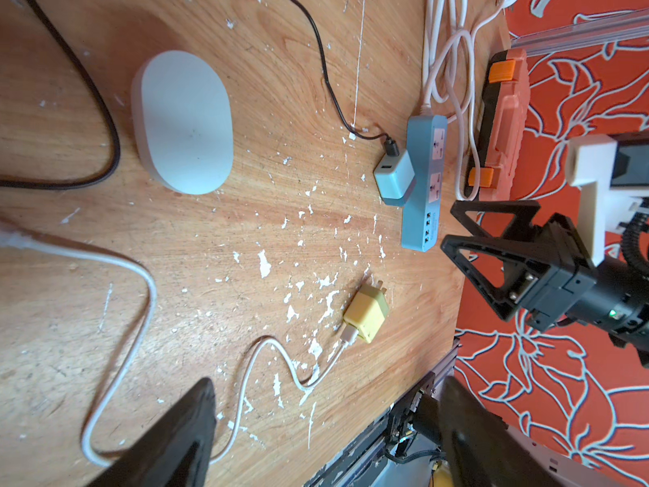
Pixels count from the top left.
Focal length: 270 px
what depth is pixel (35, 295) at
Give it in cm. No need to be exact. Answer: 12 cm
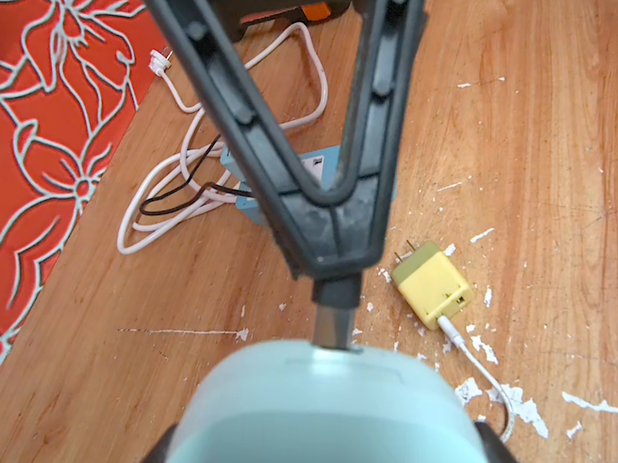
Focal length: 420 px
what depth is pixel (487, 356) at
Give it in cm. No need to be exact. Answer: 28 cm
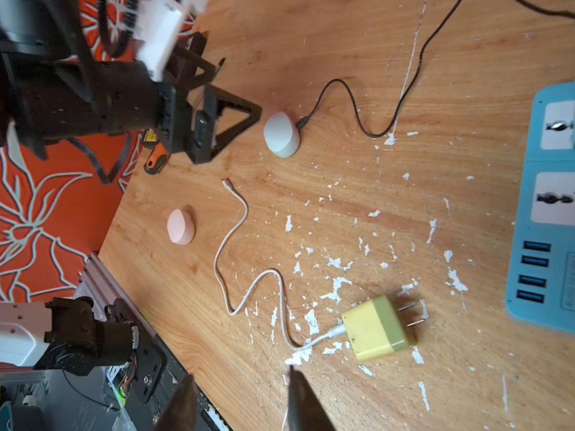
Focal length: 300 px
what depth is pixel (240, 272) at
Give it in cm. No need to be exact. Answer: 39 cm
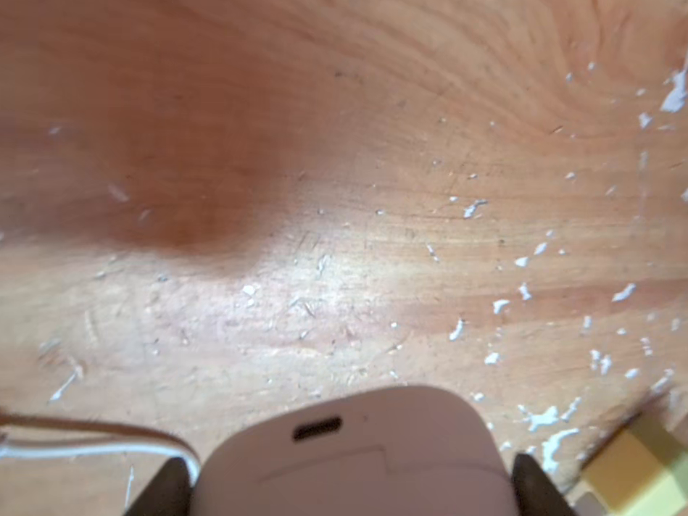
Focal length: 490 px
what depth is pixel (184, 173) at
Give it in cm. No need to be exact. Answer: 12 cm
